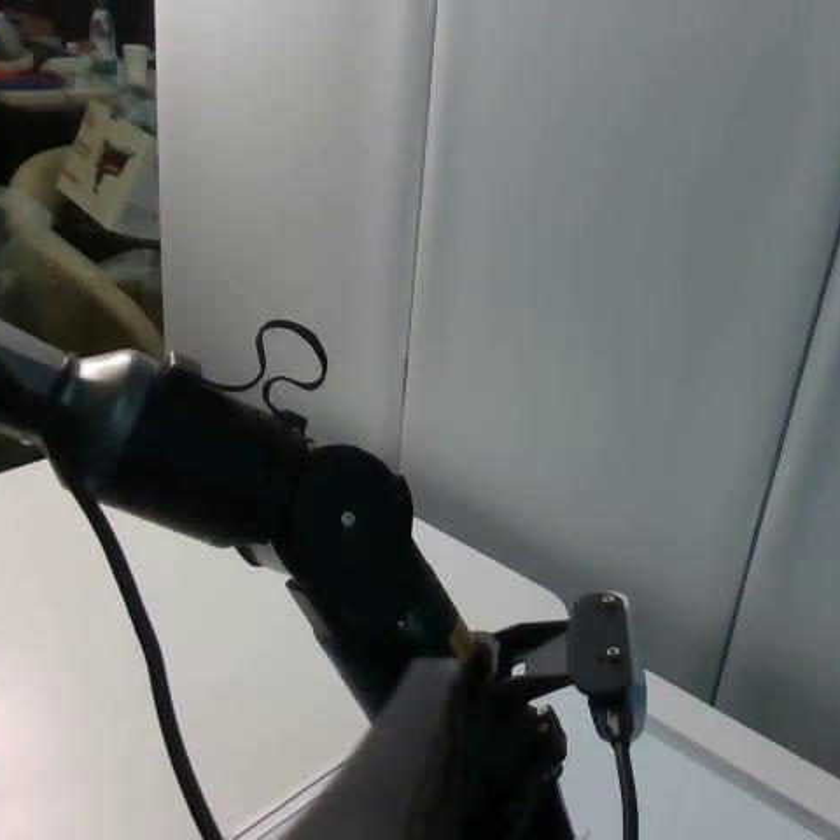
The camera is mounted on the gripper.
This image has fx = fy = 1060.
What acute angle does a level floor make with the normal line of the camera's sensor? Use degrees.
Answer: 26°
